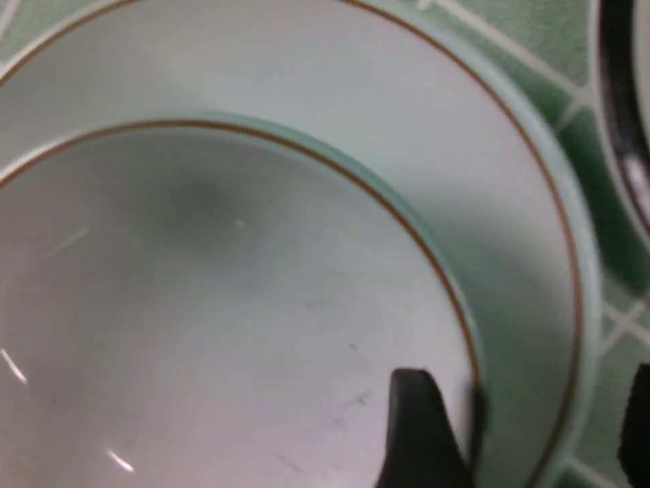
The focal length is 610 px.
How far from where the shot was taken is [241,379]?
0.552ft

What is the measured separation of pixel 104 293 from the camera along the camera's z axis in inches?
6.28

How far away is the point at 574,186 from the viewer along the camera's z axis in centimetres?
14.4

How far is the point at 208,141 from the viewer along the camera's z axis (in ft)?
0.446

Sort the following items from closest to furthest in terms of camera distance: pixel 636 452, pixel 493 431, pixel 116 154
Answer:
pixel 636 452 < pixel 116 154 < pixel 493 431

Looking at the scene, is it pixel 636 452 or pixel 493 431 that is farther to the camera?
pixel 493 431

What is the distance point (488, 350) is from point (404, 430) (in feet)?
0.229

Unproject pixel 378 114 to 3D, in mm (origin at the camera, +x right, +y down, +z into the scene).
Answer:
(13, -31, 150)

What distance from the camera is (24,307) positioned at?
15.2cm

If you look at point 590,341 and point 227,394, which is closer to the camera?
point 590,341

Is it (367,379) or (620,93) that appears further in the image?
(367,379)

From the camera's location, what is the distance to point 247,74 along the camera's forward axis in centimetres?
15.1

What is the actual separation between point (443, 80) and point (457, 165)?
2.0cm

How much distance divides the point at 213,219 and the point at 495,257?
0.071 m

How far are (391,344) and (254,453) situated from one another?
0.166ft

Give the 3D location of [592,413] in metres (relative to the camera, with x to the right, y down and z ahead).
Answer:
(0.073, 0.046, 0.171)

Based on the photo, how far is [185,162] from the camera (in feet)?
0.461

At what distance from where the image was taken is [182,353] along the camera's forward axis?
16.6cm

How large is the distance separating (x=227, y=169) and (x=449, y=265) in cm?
5.8

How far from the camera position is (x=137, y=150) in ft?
0.449

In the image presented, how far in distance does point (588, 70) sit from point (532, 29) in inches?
0.68

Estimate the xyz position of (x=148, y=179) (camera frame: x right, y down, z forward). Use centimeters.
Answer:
(-4.2, -1.5, 14.4)

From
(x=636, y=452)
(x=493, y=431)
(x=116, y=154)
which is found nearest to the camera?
(x=636, y=452)
